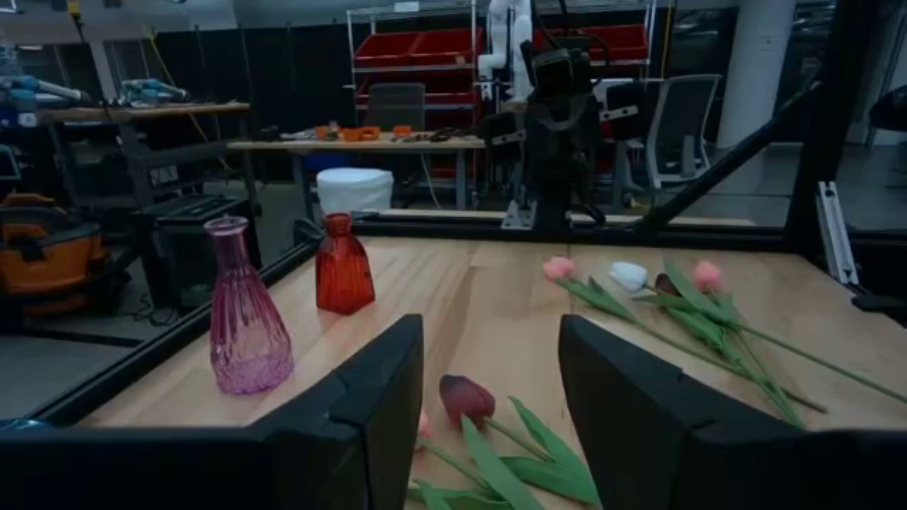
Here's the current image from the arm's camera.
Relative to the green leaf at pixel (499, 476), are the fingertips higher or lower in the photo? higher
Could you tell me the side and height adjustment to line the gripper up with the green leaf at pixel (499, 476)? right: 18 mm, down: 187 mm
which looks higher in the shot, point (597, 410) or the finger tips the finger tips
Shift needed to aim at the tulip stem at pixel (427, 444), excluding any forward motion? left: 33 mm, down: 193 mm
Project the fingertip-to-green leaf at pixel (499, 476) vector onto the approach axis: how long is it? 142 mm
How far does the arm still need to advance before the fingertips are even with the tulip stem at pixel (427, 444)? 179 mm
